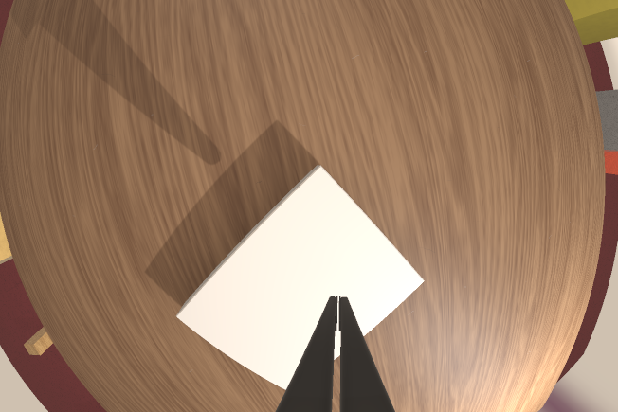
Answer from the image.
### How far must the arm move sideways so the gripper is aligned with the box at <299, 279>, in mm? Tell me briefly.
Looks like 28 mm left.

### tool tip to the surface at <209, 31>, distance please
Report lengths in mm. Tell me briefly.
About 225 mm.

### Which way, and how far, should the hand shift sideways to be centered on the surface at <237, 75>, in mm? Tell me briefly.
For the surface at <237, 75>: 77 mm left.

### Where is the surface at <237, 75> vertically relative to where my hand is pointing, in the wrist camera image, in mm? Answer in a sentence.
Nudge it 152 mm up.

